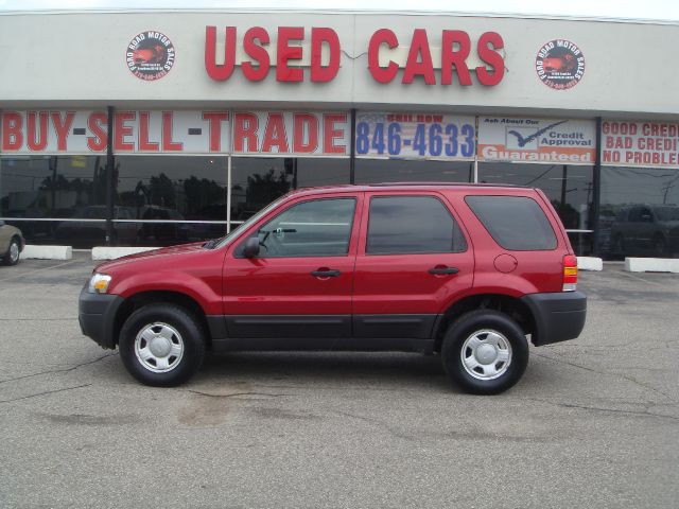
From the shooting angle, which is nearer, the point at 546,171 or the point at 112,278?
the point at 112,278

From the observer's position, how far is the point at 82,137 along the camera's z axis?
17484 millimetres

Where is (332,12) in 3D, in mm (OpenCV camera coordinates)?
(-169, -5925, 15844)

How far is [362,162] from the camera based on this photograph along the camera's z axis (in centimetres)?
1719

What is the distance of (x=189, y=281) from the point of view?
19.2 feet

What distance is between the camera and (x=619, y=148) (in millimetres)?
17453

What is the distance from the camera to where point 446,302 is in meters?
5.86

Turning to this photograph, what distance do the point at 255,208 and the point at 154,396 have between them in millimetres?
11836

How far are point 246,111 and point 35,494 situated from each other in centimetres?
1424

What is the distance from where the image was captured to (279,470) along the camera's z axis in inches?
166

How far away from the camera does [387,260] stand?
5887 millimetres

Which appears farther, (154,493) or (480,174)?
(480,174)

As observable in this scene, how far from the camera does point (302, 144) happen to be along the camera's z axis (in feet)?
56.1

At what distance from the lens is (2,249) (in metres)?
14.8

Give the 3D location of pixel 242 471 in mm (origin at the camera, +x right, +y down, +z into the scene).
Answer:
(-629, 1405, 4199)

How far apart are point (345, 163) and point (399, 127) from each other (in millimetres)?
1713

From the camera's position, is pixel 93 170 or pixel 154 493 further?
pixel 93 170

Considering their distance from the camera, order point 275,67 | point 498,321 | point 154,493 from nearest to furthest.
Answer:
point 154,493
point 498,321
point 275,67

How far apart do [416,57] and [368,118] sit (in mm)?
2102

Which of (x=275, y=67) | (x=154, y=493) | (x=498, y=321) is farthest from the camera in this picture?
(x=275, y=67)

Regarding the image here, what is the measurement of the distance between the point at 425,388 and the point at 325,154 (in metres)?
11.7

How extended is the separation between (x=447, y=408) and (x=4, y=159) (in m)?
16.4

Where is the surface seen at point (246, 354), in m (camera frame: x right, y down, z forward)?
(-1.05, 1.14, 7.34)
